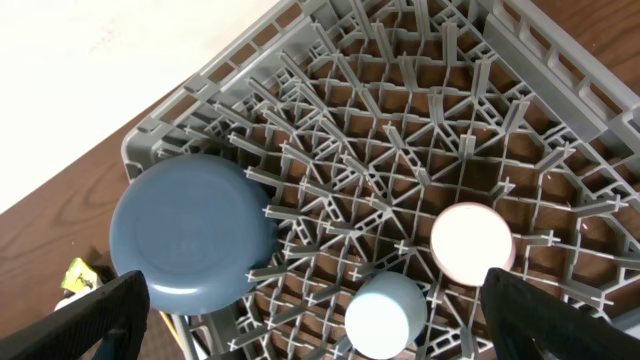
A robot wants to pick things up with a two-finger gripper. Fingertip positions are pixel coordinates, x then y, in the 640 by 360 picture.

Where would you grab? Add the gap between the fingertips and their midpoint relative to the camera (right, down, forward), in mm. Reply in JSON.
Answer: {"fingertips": [[533, 218], [542, 258]], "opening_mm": 34, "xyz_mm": [195, 53, 284]}

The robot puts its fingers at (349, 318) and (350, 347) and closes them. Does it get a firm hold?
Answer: No

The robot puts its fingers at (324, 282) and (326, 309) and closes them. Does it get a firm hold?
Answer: Yes

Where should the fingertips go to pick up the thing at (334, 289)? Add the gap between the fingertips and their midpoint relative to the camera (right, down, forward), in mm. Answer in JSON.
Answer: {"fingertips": [[326, 280], [329, 311]], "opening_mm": 32, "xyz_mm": [12, 128, 352]}

